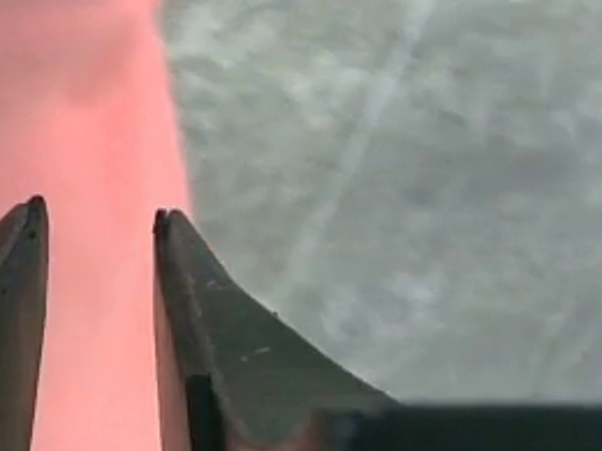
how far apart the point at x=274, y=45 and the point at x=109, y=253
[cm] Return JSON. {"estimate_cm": 10.0}
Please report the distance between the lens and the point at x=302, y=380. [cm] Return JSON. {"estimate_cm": 8.4}
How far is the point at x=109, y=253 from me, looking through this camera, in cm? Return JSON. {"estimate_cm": 27.2}
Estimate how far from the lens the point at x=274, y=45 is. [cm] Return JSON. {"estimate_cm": 32.0}
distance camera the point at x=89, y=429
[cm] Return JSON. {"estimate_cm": 29.0}
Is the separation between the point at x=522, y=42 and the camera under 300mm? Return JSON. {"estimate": false}
